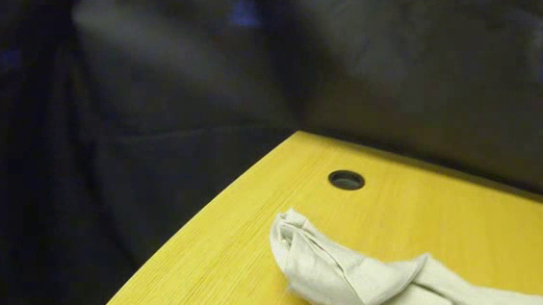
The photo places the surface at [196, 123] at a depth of 54.2 cm.
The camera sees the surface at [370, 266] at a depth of 21.6 cm.
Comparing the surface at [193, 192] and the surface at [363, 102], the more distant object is the surface at [193, 192].
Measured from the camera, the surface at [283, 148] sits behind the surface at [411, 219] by 17.3 cm.
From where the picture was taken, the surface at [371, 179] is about 44.9 cm away.
